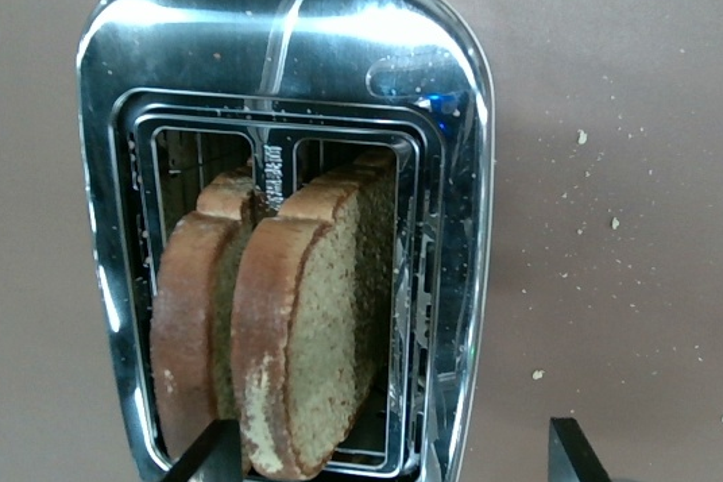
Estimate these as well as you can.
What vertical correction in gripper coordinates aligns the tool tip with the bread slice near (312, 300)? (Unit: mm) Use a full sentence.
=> The TCP, moving up or down in the tool frame to center on the bread slice near (312, 300), needs to go 40 mm up.
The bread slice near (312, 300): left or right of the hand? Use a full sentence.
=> The bread slice near (312, 300) is positioned to the gripper's left.
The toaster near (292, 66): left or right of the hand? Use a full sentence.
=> The toaster near (292, 66) is positioned to the gripper's left.
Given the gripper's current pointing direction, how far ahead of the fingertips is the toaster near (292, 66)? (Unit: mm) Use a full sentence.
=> For the fingertips to be even with the toaster near (292, 66), the arm must advance 16 mm.
